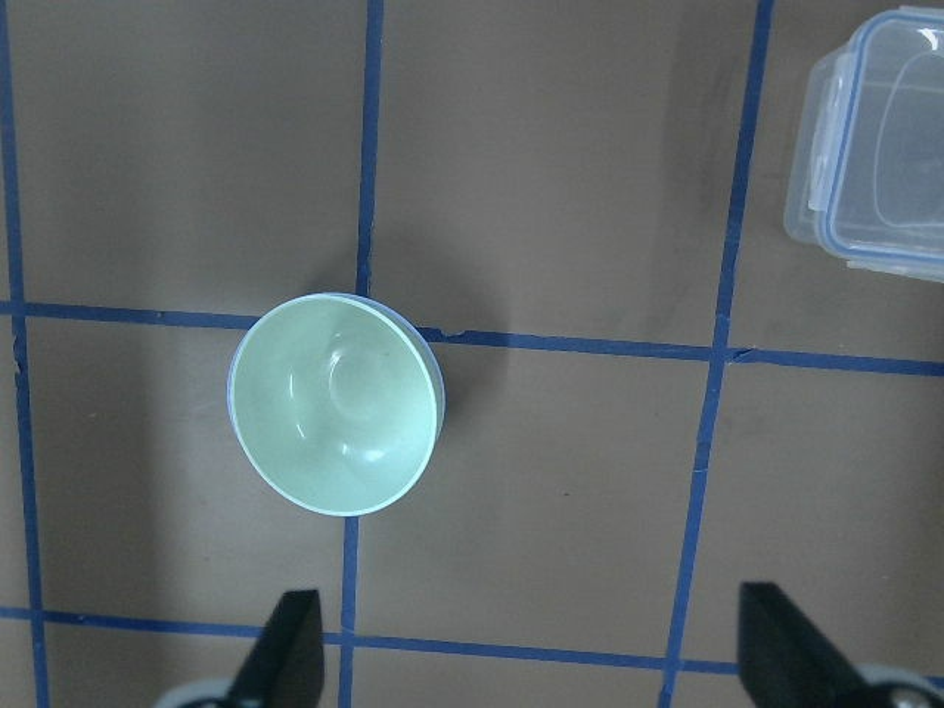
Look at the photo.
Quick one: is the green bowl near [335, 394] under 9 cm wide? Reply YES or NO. NO.
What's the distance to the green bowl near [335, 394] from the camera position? 47.5 cm.
